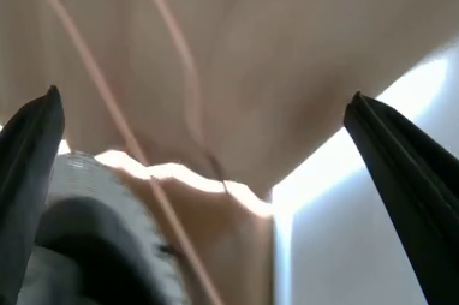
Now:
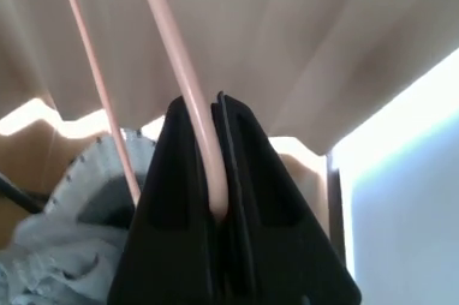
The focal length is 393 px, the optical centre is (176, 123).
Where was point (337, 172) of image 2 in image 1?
[271, 218]
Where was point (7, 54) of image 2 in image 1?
out of view
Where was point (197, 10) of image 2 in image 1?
[156, 50]
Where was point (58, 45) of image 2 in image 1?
[21, 68]
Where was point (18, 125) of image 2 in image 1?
out of view
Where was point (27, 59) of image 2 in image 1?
out of view
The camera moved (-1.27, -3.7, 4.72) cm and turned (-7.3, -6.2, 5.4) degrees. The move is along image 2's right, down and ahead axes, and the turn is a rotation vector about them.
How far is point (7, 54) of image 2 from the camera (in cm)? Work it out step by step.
In image 1: out of view, so can't triangulate
Depth ≈ 82.4 cm
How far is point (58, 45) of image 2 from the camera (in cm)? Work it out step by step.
In image 1: (21, 68)
Lens distortion: small
With the camera's turn undone = (21, 68) rotated by (7.3, 6.2, -5.4) degrees = (59, 32)
Parallax in y = 32 − 45 = -13 px
Pixels from centre = 32 − 123 = -91 px
Depth = (focal length × move down − pixels from centre × move ahead) / parallax = (393 × (-3.7) − (-91) × 4.72) / (-13) = (-1454.1 − (-429.52)) / (-13) = -1024.58 / (-13) = 78.8 cm
